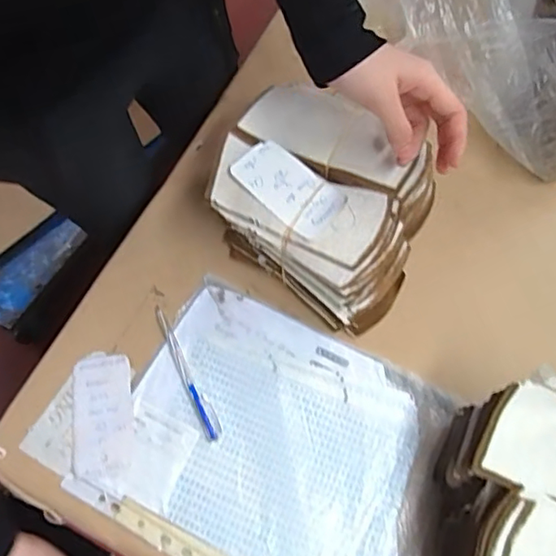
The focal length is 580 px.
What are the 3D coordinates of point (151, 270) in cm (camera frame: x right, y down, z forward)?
(-12.4, -0.8, 56.3)

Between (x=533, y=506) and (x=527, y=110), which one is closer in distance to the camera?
(x=533, y=506)

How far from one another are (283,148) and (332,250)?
106 mm

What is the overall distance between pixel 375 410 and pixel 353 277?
0.124 metres

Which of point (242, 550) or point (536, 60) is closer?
point (242, 550)

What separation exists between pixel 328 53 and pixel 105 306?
0.310 metres

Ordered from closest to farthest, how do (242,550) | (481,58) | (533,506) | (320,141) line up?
(533,506) → (242,550) → (320,141) → (481,58)

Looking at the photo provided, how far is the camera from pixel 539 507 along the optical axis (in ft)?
1.272

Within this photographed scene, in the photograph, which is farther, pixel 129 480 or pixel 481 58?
pixel 481 58

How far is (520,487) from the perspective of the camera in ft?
1.283

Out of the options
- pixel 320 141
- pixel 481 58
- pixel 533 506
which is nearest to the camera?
pixel 533 506

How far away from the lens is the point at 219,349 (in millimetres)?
529

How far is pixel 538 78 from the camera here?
21.31 inches

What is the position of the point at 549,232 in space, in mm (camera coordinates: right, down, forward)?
(274, -46, 584)

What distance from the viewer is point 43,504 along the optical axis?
1.548ft

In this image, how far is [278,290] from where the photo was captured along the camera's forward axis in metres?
0.556

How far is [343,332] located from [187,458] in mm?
178

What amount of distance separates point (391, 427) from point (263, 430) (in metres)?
0.109

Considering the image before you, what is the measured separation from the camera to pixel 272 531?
46.6 cm

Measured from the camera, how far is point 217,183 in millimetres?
492

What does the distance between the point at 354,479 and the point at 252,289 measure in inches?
7.55

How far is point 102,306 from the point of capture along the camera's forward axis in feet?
1.817

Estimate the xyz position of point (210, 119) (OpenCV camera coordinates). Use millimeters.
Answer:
(-77, -179, 644)
